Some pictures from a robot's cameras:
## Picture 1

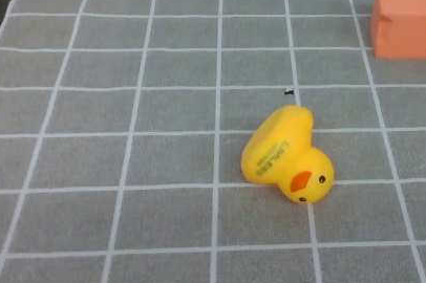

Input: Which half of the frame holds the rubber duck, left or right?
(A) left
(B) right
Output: (B)
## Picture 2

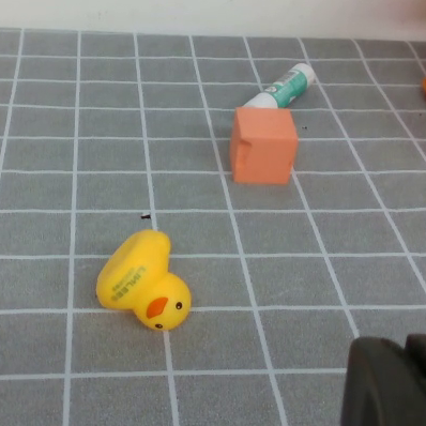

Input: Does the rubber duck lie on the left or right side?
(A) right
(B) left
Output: (B)
